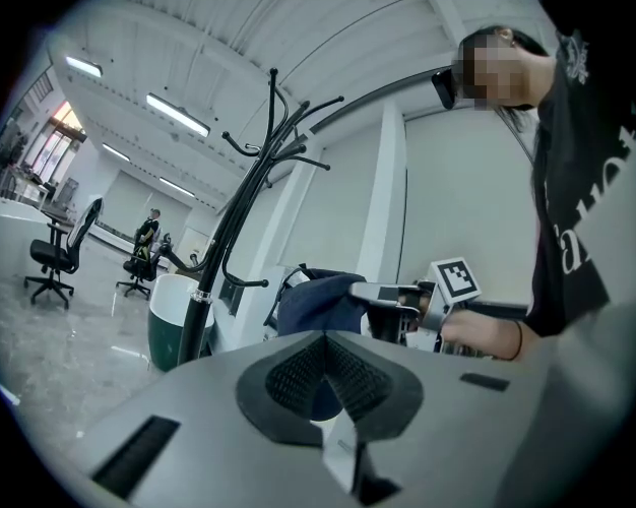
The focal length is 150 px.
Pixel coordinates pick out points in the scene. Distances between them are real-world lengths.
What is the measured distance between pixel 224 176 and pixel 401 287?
418.1 cm

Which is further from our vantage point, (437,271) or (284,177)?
(284,177)

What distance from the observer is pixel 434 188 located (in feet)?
2.188

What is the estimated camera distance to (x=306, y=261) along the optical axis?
102.2 centimetres

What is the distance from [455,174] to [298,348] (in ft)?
3.396

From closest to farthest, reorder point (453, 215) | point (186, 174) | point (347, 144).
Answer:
point (453, 215) → point (347, 144) → point (186, 174)

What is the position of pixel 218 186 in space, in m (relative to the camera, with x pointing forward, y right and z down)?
(3.595, -2.718, -1.845)

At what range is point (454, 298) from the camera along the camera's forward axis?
155mm

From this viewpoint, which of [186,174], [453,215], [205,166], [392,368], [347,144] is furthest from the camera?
[186,174]

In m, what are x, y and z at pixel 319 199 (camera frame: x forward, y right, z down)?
(1.214, 0.012, -0.446)

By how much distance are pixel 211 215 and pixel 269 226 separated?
4560mm

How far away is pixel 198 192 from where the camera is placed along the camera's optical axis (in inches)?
147.40

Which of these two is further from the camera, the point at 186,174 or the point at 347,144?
the point at 186,174

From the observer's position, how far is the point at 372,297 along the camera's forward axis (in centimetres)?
21.0

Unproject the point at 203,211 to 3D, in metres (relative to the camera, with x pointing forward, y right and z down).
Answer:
(4.323, -3.782, -1.388)

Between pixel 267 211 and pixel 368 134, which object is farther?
pixel 267 211

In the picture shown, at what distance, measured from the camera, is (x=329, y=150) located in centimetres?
147.7

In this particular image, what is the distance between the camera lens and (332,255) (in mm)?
896

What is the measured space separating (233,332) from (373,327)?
130.4 cm

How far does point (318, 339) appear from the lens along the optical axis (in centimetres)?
9.6

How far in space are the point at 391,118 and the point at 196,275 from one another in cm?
320.9

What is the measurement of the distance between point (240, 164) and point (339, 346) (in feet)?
11.776

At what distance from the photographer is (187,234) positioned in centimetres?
397.6
